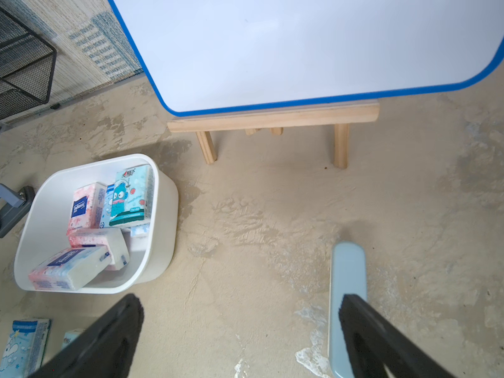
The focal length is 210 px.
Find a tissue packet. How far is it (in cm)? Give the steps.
Location: (24, 349)
Edges: (6, 344), (43, 354)
Size in the image = sqrt((43 - 6)**2 + (354 - 344)**2) = 38 px
True size ~ 5.4 cm
Depth = focal length * true size / size in the image = 210 * 5.4 / 38 = 29.8 cm
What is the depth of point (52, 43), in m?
0.44
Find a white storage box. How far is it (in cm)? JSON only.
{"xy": [43, 240], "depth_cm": 33.7}
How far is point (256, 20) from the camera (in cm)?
17.1
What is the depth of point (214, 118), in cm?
23.4
